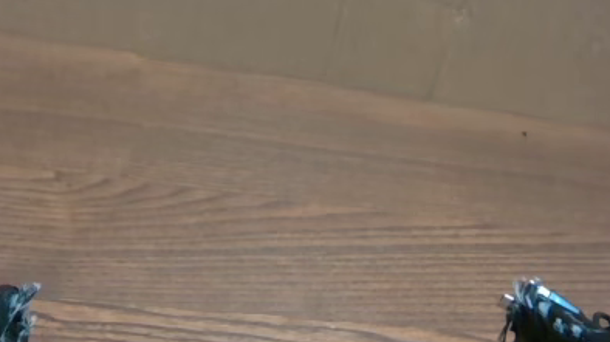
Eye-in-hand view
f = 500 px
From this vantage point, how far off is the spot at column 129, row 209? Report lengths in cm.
36.0

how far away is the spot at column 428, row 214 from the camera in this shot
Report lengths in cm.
44.3

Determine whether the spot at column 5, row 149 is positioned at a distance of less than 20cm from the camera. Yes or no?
No

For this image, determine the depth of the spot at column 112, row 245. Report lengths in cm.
32.8

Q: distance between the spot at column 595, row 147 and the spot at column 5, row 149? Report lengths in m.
0.663

